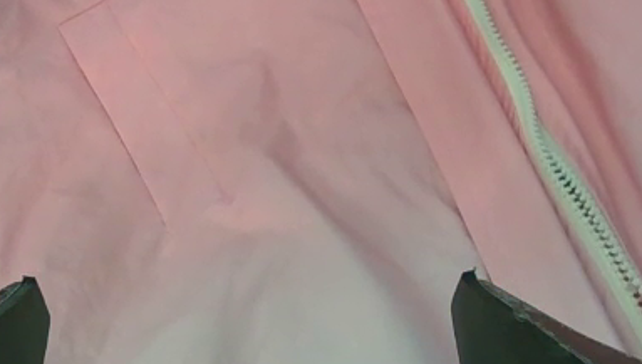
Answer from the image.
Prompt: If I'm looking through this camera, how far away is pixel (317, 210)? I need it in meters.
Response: Approx. 0.311 meters.

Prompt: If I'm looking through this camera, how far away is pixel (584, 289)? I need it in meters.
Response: Approx. 0.275 meters.

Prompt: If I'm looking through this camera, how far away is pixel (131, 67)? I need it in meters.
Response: Approx. 0.378 meters.

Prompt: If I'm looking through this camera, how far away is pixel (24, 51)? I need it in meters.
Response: Approx. 0.383 meters.

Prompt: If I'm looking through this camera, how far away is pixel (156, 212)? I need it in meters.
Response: Approx. 0.335 meters.

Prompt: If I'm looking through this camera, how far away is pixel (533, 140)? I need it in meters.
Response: Approx. 0.309 meters.

